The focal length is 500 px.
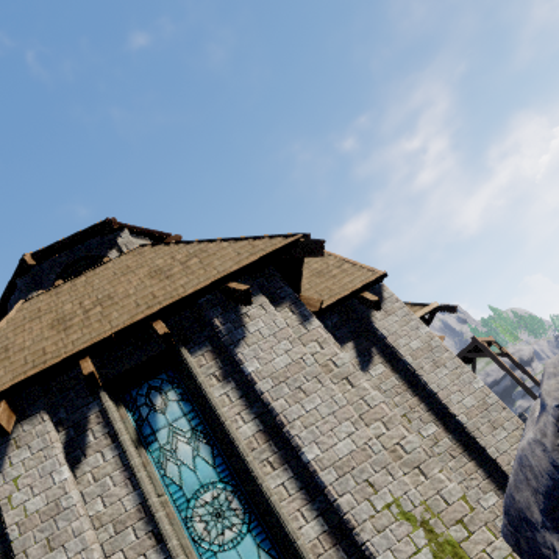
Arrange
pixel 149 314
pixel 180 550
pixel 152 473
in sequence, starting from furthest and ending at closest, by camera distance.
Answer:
pixel 149 314
pixel 152 473
pixel 180 550

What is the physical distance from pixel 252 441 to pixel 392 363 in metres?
4.98

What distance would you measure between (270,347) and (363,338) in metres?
4.29

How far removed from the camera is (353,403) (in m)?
7.49

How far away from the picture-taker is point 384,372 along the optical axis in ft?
36.4

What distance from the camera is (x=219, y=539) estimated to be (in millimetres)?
6515

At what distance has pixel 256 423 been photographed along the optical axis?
23.8ft

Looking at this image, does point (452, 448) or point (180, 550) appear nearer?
point (180, 550)

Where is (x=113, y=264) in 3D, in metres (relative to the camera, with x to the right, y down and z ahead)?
(-3.69, -0.27, 10.57)

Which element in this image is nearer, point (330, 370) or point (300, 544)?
point (300, 544)

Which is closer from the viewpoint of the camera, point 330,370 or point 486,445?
point 330,370

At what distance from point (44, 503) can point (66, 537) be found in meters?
0.55

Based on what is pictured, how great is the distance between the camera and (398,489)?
21.8 feet

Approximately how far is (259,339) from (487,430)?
17.3 ft

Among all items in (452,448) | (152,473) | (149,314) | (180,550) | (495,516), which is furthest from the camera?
(452,448)

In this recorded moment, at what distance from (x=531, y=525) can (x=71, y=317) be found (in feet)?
24.3

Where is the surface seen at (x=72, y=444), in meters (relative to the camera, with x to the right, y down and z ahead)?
(-3.04, 2.45, 6.94)

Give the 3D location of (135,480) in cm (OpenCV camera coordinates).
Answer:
(-203, 282, 670)

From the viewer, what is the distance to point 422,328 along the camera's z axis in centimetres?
1151

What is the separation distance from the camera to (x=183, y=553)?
626 centimetres

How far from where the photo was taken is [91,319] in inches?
322

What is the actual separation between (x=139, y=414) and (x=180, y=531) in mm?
1786

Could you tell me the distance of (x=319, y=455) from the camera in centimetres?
684
